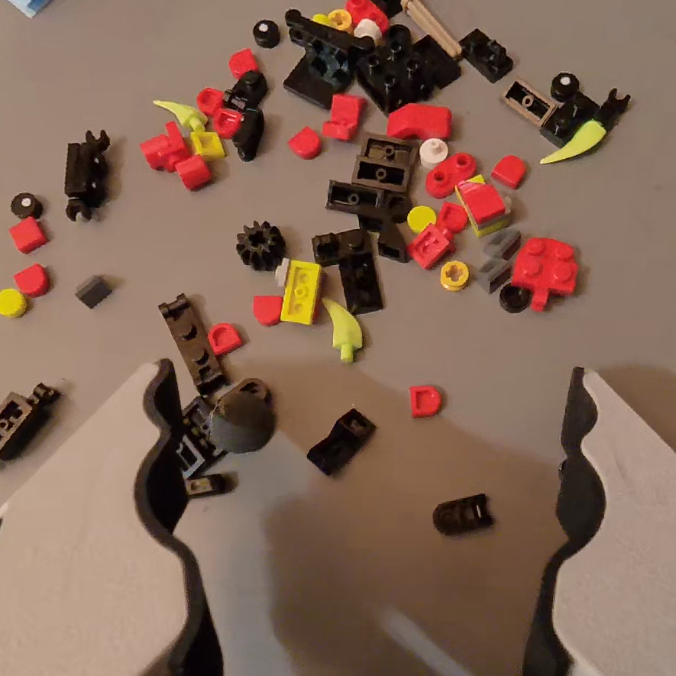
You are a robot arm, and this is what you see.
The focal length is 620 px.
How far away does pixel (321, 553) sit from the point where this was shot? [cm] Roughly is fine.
15 cm
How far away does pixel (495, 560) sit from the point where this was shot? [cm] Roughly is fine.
14 cm
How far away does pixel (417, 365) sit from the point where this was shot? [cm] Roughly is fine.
16 cm
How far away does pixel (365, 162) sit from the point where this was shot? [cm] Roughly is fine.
18 cm
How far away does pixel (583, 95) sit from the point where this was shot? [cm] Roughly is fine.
18 cm
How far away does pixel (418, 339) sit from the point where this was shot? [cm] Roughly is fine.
17 cm
